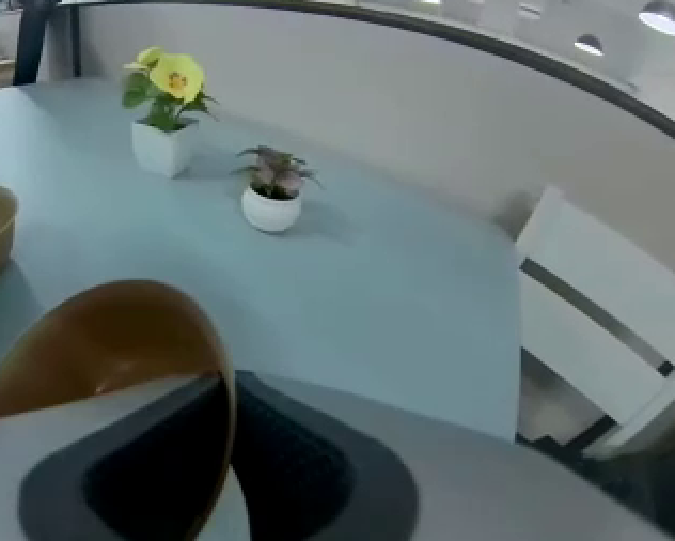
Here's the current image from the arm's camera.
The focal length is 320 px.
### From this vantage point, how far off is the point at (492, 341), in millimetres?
314 mm from the camera.

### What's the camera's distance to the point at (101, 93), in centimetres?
Depth: 56.8 cm.

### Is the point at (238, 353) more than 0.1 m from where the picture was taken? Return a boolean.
true

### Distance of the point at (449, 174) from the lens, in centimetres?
The depth is 54.0 cm.

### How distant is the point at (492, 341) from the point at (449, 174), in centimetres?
Somewhere around 32.1 cm.

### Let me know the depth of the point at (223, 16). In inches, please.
The camera is 20.5 in from the point at (223, 16).

